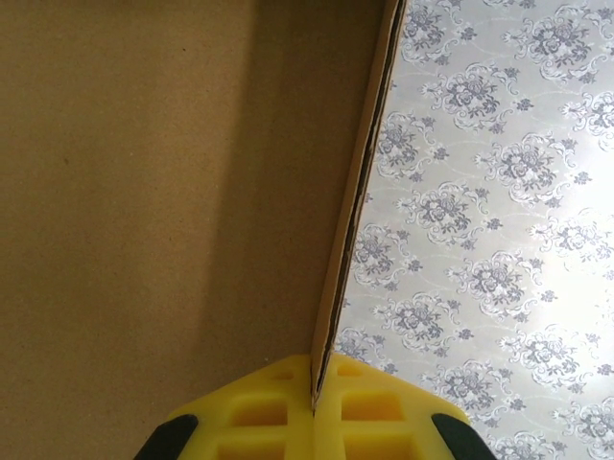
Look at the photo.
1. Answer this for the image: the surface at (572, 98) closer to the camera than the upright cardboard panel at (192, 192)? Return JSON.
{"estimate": false}
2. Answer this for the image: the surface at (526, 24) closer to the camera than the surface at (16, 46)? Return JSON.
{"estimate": false}
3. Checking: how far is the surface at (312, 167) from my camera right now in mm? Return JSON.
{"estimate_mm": 107}
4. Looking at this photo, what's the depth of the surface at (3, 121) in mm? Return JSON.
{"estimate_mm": 119}
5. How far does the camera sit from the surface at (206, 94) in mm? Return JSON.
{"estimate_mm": 110}
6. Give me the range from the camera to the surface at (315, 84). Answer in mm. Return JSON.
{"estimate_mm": 105}
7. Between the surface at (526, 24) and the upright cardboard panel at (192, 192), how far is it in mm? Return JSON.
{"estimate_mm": 380}
